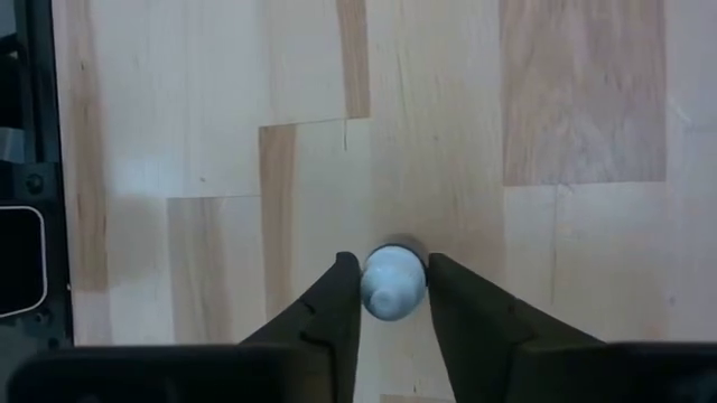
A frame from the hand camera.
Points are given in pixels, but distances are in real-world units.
Measured point to point, the spot at pixel column 463, row 254 and the spot at pixel column 641, row 327 are 5.6 centimetres apart.
Between the spot at pixel column 248, row 258 and the spot at pixel column 472, row 170, the distance is 8.7 centimetres.
Taking depth into account, the spot at pixel column 100, row 21 and the spot at pixel column 179, row 214 are 8.8 centimetres apart.
The spot at pixel column 472, row 170 sits 11.8 centimetres from the camera.
Of the spot at pixel column 179, row 214 and the spot at pixel column 463, row 254, the camera is closer to the spot at pixel column 463, row 254.
Between the spot at pixel column 641, row 327 and the spot at pixel column 248, row 258, the one more in the foreground is the spot at pixel column 641, row 327.
Along the camera's viewing axis, the spot at pixel column 551, row 123 is 11.2 centimetres out.
Looking through the camera, the spot at pixel column 100, row 21 is about 14.9 centimetres away.
